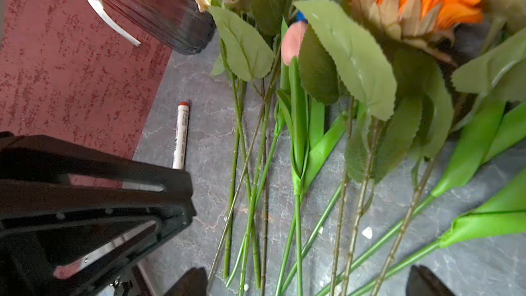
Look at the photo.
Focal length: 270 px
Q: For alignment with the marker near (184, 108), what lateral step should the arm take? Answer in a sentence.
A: Compared with the fingertips, the marker near (184, 108) sits off to the side by 200 millimetres left.
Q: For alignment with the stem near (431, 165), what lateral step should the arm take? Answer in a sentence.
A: Compared with the fingertips, the stem near (431, 165) sits off to the side by 90 millimetres right.
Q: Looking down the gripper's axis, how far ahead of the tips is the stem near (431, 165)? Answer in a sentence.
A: Ignoring sideways offset, the stem near (431, 165) is ahead of the fingertips along the gripper's axis by 98 millimetres.
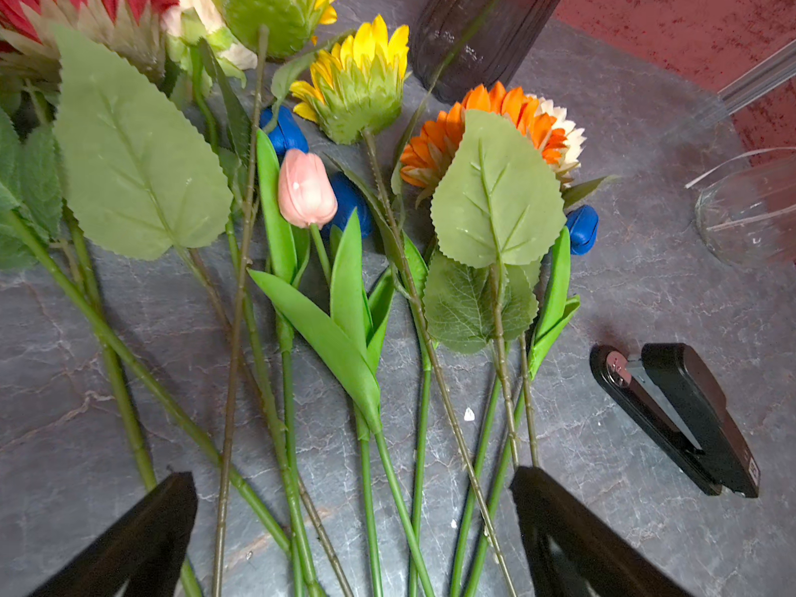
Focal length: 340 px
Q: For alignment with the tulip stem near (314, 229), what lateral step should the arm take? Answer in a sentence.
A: Compared with the fingertips, the tulip stem near (314, 229) sits off to the side by 25 millimetres left.
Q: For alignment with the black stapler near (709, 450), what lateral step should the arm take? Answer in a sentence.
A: Compared with the fingertips, the black stapler near (709, 450) sits off to the side by 281 millimetres right.
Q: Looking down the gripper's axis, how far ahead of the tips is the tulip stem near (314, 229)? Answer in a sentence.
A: Ignoring sideways offset, the tulip stem near (314, 229) is ahead of the fingertips along the gripper's axis by 138 millimetres.
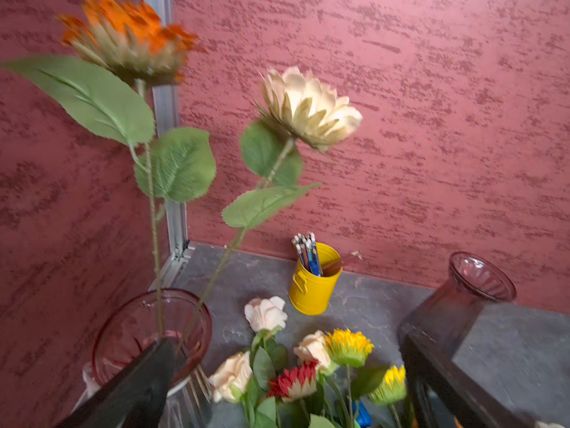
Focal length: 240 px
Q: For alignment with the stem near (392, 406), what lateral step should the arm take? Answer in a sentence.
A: Compared with the fingertips, the stem near (392, 406) sits off to the side by 173 millimetres right.
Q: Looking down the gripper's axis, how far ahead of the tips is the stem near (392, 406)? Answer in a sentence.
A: Ignoring sideways offset, the stem near (392, 406) is ahead of the fingertips along the gripper's axis by 158 millimetres.
